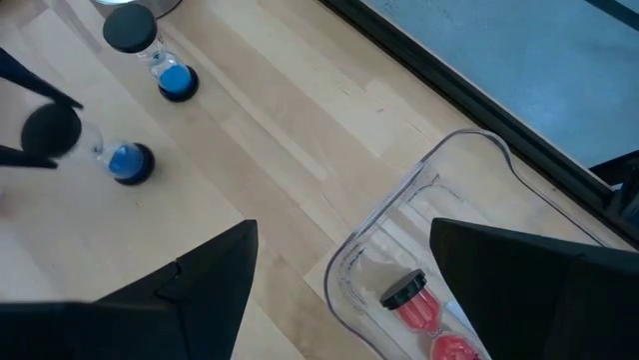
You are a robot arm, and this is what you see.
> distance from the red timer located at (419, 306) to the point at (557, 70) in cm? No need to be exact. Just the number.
138
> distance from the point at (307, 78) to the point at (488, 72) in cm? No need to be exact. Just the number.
116
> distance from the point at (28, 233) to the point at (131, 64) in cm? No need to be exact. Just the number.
22
